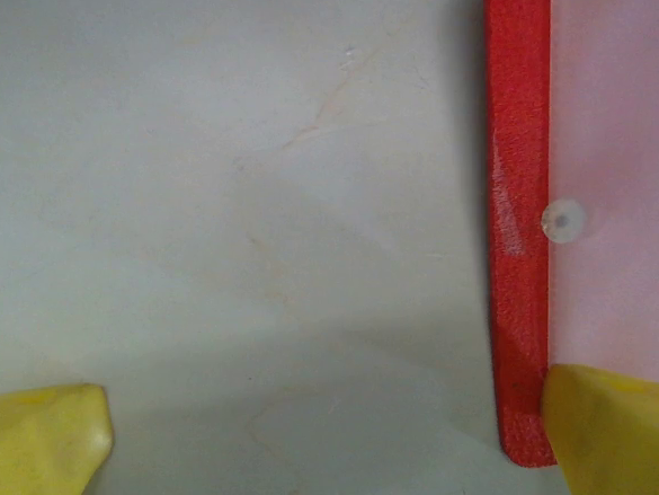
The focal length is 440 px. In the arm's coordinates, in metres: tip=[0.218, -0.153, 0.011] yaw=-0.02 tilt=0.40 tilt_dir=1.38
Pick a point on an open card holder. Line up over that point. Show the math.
Open card holder: at (518, 236)
Going straight down, the gripper lands at: (317, 388)
Error right in the picture ≈ 0.041 m
Error up in the picture ≈ 0.032 m
Picture right, in the arm's axes = (cos(yaw), sin(yaw)) = (cos(-0.02), sin(-0.02)) = (1.000, -0.020)
Picture up, in the arm's axes = (-sin(yaw), cos(yaw)) = (0.020, 1.000)
Move = error right · picture right + error up · picture up = 0.041 · (1.000, -0.020) + 0.032 · (0.020, 1.000) = (0.042, 0.031) m
New position = tip + move = (0.218, -0.153) + (0.042, 0.031) = (0.260, -0.122) m
Length of the move = √(0.042² + 0.031²) = 0.052 m
Already lined up (within 0.02 m)? 0.052 ≥ 0.02, so no
